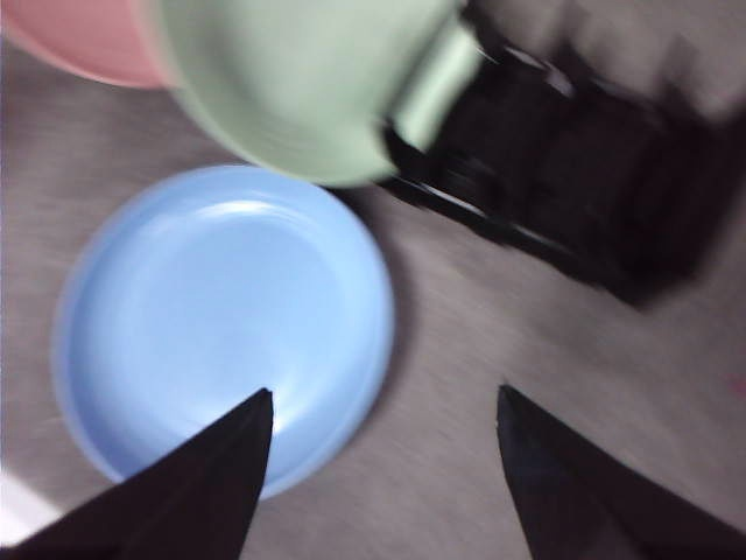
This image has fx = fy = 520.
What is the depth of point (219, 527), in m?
0.093
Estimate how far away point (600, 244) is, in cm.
28.4
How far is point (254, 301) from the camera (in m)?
0.326
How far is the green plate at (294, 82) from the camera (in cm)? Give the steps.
True span ≈ 15.8 cm
Opposite edges: (175, 92), (457, 92)
Span in the image = 457 - 175 = 282 px
Distance from the camera = focal length * true span / span in the image = 520 * 15.8 / 282 = 29.1 cm
